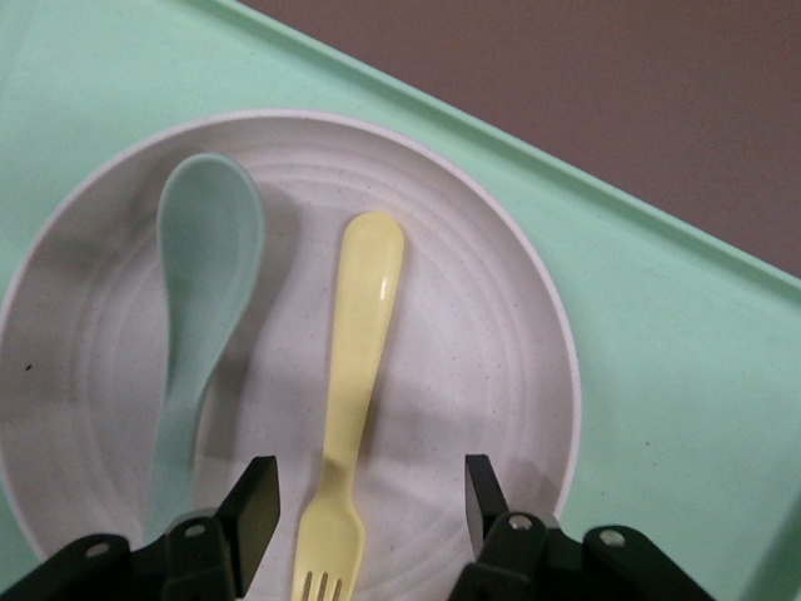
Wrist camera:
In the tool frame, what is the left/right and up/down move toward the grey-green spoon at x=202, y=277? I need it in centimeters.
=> 6.0 cm left, 6.7 cm up
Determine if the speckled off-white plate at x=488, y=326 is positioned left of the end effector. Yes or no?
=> no
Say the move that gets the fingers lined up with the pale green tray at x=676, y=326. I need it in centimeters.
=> 11.4 cm right, 4.9 cm up
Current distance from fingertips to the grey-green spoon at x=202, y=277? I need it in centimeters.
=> approx. 9.1 cm
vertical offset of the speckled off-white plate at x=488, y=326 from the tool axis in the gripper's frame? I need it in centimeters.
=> 4.8 cm up
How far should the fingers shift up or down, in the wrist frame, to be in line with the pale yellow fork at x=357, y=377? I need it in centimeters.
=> 3.1 cm up
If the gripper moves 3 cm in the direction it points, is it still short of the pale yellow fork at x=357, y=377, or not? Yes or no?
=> no
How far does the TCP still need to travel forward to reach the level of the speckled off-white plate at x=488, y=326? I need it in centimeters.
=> approx. 2.3 cm
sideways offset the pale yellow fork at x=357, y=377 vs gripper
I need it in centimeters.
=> 0.6 cm left
